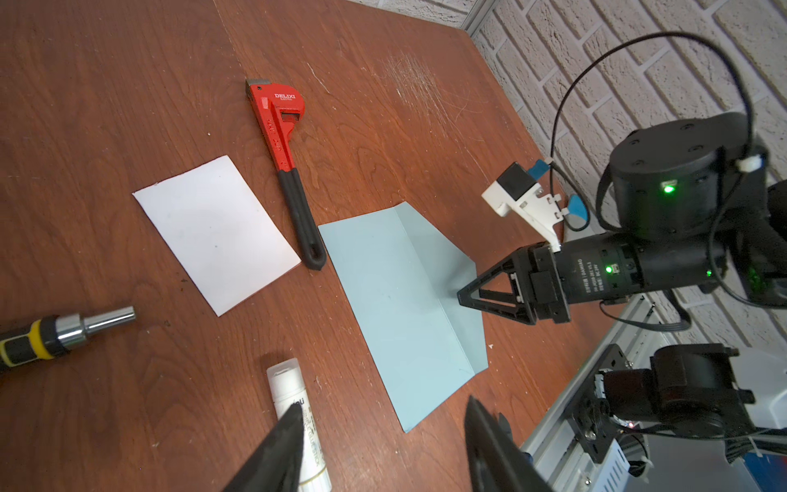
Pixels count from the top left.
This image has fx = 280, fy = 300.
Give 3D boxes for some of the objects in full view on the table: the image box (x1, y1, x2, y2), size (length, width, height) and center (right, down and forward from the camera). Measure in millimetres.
1. red pipe wrench: [246, 79, 327, 270], [219, 55, 22], [-108, -79, 315] mm

